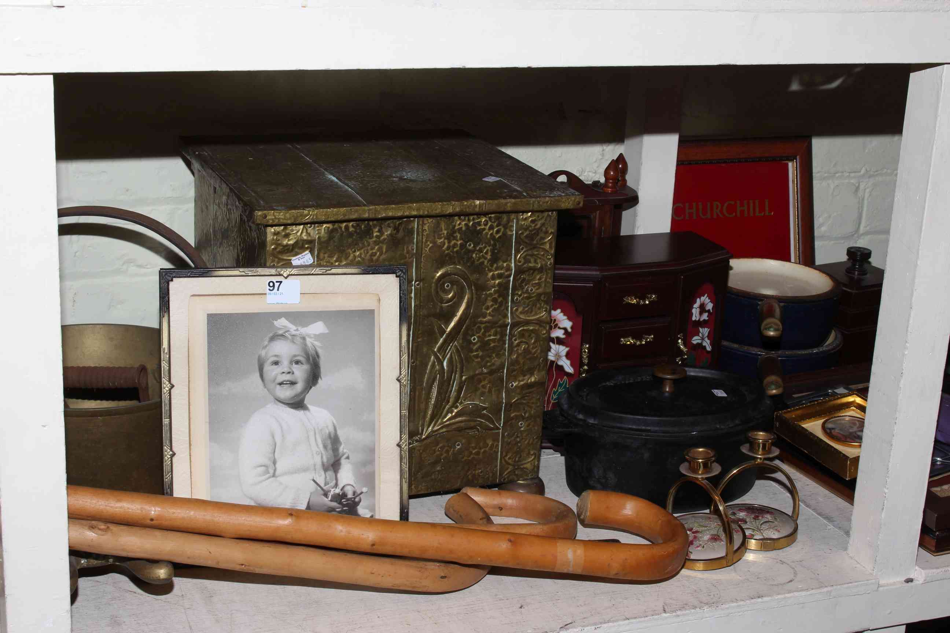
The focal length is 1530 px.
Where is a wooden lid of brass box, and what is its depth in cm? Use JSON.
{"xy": [378, 177], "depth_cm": 159.9}
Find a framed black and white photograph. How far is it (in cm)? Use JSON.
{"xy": [286, 386], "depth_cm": 152.8}
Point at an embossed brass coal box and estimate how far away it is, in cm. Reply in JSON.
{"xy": [448, 264], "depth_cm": 157.2}
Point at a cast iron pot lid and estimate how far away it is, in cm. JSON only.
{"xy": [665, 409], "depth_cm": 168.3}
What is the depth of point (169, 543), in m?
1.422
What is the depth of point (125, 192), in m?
1.874
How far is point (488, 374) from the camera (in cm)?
164.4
